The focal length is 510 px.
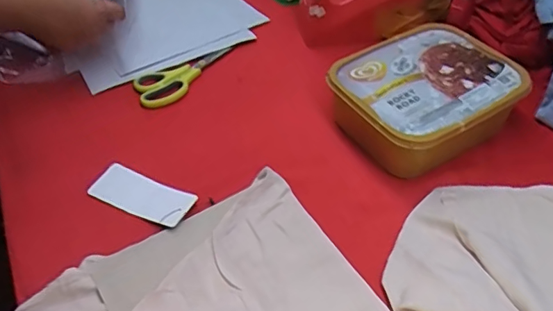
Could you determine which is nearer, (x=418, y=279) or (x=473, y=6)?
(x=418, y=279)

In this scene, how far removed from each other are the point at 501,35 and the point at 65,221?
0.597 m

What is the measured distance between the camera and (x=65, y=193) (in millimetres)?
553

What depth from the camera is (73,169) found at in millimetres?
563

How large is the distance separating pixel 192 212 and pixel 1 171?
23.3 cm

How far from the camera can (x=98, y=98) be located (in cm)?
66.3

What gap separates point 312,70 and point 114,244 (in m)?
0.385

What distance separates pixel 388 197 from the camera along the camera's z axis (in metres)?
0.547

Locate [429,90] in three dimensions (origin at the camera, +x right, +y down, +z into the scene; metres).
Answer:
(0.171, -0.073, 0.565)

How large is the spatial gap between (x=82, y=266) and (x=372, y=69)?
38.4cm

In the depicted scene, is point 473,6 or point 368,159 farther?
point 473,6

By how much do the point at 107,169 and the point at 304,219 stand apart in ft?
0.759

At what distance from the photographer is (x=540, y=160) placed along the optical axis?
1.914 ft

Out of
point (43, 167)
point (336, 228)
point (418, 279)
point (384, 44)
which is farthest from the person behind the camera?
point (384, 44)

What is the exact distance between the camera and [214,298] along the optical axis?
17.95 inches

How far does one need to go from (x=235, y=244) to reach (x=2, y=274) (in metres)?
0.968

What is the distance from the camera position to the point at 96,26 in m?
0.666

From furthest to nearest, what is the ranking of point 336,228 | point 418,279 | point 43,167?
point 43,167, point 336,228, point 418,279

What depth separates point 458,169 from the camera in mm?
574

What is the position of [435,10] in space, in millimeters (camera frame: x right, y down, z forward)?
(238, -217, 753)

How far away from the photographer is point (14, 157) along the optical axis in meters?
0.586

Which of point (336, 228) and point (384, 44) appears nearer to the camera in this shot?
point (336, 228)

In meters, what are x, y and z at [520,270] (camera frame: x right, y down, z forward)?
(0.227, 0.107, 0.471)
